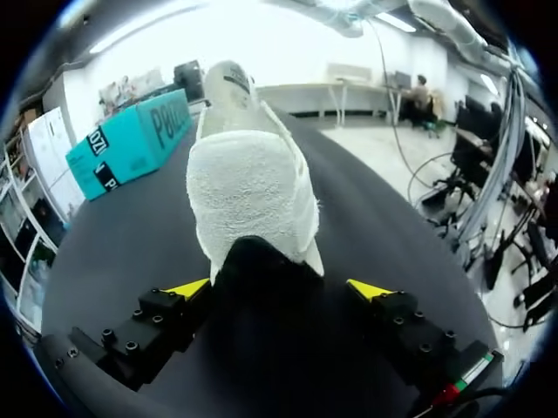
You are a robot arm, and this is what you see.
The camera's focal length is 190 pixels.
In terms of depth, which comes first from the camera: the surface at [242, 347] or the surface at [343, 77]?
surface at [242, 347]

nearer the camera? the surface at [430, 198] or the surface at [291, 55]
surface at [430, 198]

Estimate the depth separation of the surface at [428, 215] relative to the surface at [336, 168]. [inches] Number only.
17.4

How far is the surface at [242, 347] from the surface at [343, 77]? [inches] Number only.
145.1

